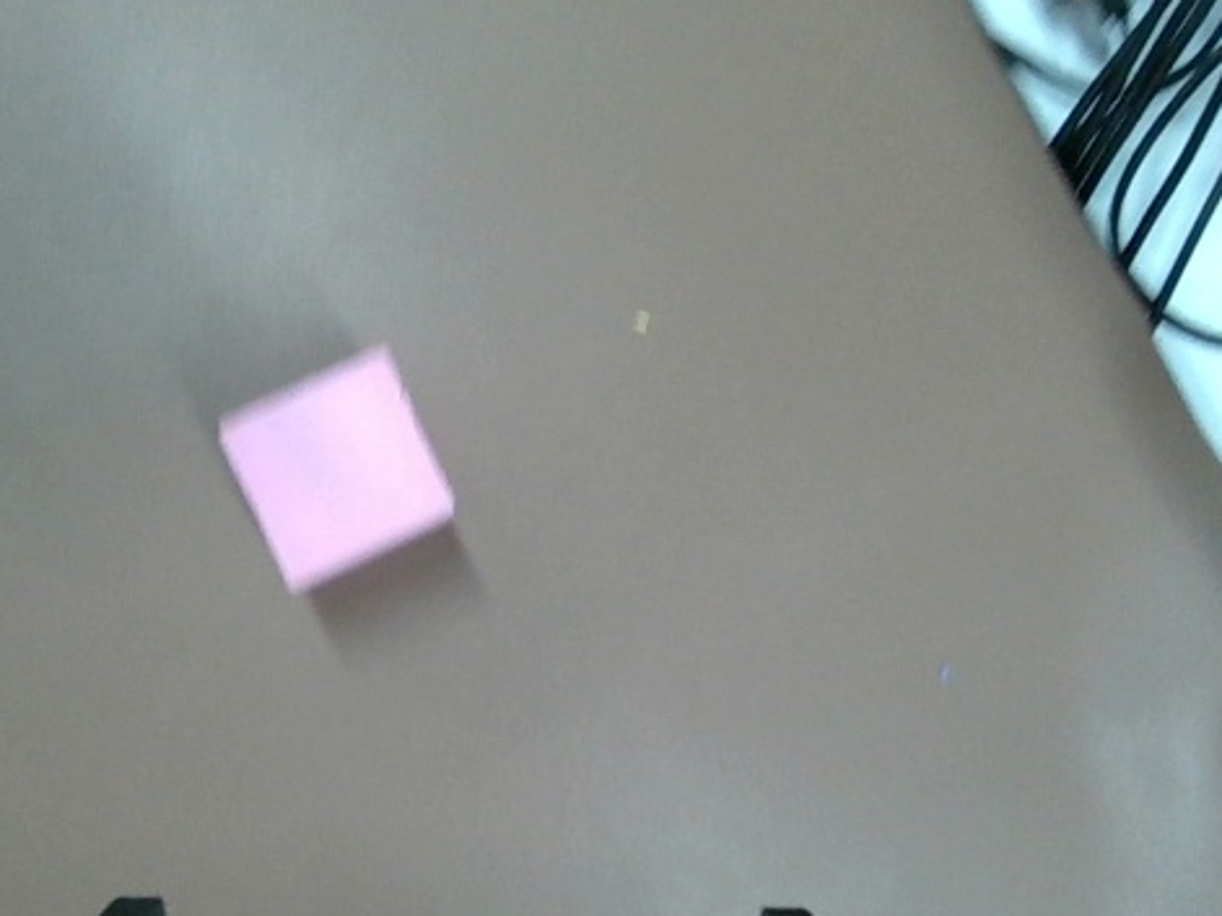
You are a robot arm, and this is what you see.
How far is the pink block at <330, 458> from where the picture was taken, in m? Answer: 0.340 m.
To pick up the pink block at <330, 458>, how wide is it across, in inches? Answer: 2.4 in.
